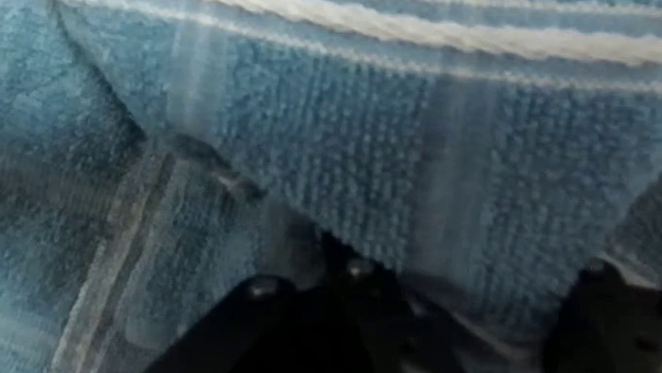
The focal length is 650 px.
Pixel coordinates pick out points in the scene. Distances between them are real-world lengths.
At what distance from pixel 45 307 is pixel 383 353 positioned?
128 millimetres

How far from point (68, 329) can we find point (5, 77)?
7.6 centimetres

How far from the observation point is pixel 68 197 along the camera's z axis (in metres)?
0.174

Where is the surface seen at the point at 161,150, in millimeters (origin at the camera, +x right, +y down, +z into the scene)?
(-44, -9, 167)

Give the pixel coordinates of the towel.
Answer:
(354, 53)

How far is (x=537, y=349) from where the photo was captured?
0.125 metres

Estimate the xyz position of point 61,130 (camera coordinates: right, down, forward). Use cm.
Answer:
(-7.0, -1.5, 16.6)

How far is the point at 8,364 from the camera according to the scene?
7.62 inches

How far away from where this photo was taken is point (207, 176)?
168 millimetres

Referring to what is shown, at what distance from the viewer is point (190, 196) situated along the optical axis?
6.73 inches

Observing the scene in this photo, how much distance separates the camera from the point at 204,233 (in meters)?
0.173

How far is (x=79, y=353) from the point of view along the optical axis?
192 millimetres

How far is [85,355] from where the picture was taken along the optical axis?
0.630 feet
